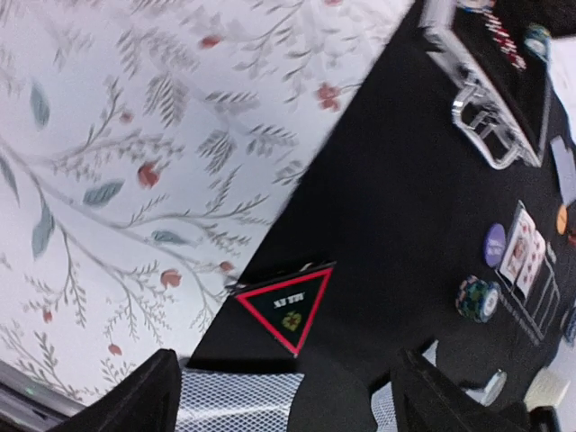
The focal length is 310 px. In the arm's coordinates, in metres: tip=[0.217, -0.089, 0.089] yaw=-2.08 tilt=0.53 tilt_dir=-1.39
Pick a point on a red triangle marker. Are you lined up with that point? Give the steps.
Red triangle marker: pixel (284, 303)
Going straight down, the gripper lands at: (227, 289)
Gap right in the image ≈ 0.031 m
Gap up in the image ≈ -0.010 m
Image right, in the arm's axes = (cos(yaw), sin(yaw)) = (cos(-2.08), sin(-2.08)) = (-0.487, -0.873)
Image up, in the arm's axes = (-sin(yaw), cos(yaw)) = (0.873, -0.487)
Move = gap right × image right + gap up × image up = 0.031 × (-0.487, -0.873) + (-0.010) × (0.873, -0.487) = (-0.024, -0.022) m
Target = tip + move = (0.217, -0.089) + (-0.024, -0.022) = (0.193, -0.111) m
Length of the move = √((-0.024)² + (-0.022)²) = 0.033 m
Lined up (within 0.02 m)? 0.033 ≥ 0.02, so no
